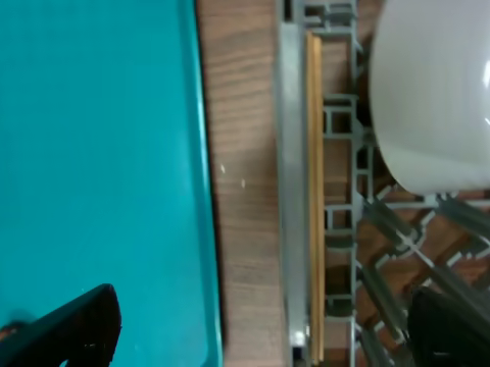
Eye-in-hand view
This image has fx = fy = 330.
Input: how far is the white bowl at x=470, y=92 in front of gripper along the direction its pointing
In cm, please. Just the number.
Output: 5.4
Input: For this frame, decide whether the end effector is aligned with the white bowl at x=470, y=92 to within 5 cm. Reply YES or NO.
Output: NO.
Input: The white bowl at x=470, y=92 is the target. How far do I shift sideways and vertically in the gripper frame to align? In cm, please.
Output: 7.7 to the right, 5.1 up
